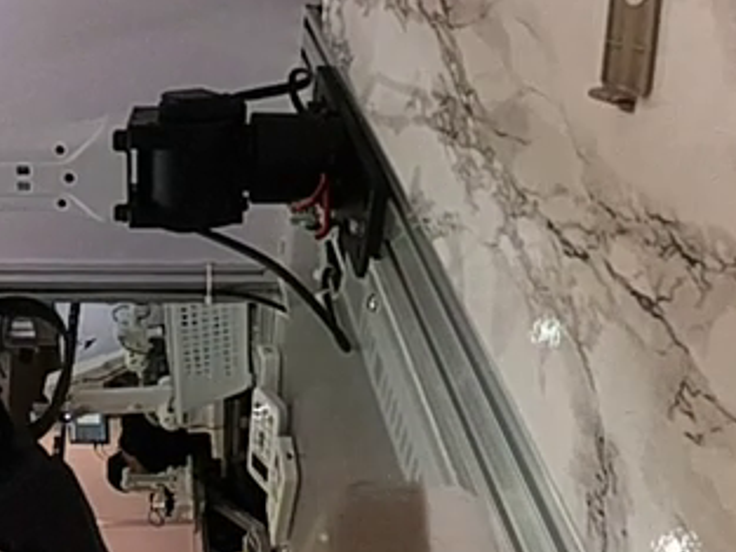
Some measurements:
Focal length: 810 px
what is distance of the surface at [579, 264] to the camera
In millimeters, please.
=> around 253mm
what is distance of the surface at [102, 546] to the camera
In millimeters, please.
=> around 154mm
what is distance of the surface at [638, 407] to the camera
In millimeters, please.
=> around 220mm
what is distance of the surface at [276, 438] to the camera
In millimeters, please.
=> around 805mm
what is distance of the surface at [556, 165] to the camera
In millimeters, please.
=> around 265mm
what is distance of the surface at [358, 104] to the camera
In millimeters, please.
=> around 521mm
